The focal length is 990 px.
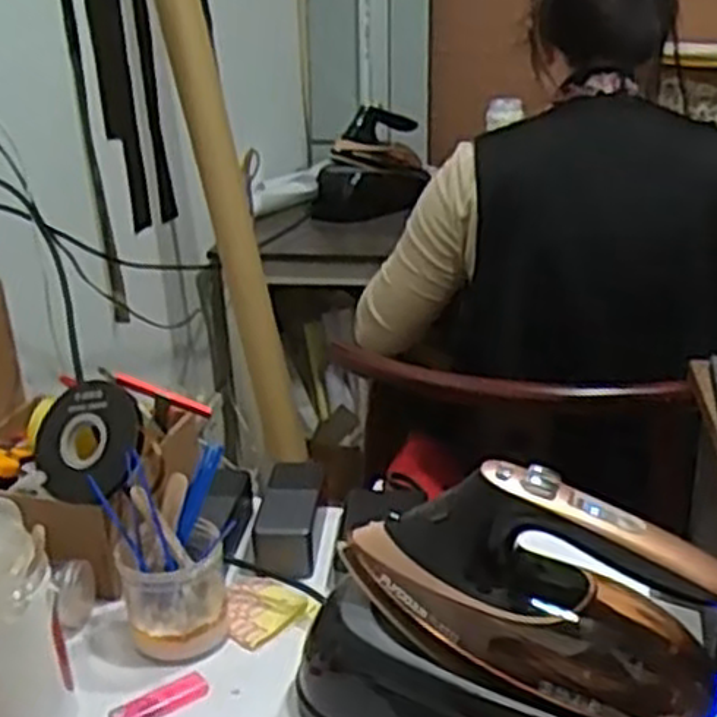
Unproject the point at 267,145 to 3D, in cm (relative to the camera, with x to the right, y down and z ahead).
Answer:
(-18.9, -43.7, 205.7)

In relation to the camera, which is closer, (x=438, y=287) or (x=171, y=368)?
(x=438, y=287)

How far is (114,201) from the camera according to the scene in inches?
56.57

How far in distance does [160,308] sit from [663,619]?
1.125 meters

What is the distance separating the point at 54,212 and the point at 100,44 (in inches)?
9.71

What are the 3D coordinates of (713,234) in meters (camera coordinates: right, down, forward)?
(0.421, -0.146, 1.198)

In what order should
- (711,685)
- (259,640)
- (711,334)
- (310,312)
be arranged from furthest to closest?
(310,312) > (711,334) > (259,640) > (711,685)

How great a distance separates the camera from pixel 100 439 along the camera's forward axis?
819 mm

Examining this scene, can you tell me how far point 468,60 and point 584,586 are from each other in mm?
1724

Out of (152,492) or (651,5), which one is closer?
(152,492)

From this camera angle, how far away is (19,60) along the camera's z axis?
1.202 metres

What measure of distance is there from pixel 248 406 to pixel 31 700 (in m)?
1.206

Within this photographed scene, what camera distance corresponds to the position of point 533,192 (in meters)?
1.229

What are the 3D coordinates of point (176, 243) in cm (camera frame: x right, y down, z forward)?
(-30.4, -19.1, 164.9)

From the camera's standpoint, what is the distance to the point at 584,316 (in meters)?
1.204

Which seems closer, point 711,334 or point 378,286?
point 711,334

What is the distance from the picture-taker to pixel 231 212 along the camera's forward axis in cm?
155.4

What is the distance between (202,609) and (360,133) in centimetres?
125.0

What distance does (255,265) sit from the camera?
5.254 feet

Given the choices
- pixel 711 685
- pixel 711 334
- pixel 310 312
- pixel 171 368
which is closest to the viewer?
pixel 711 685

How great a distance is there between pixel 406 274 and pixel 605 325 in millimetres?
273

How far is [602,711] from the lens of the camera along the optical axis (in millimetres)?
606

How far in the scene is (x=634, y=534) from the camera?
609mm
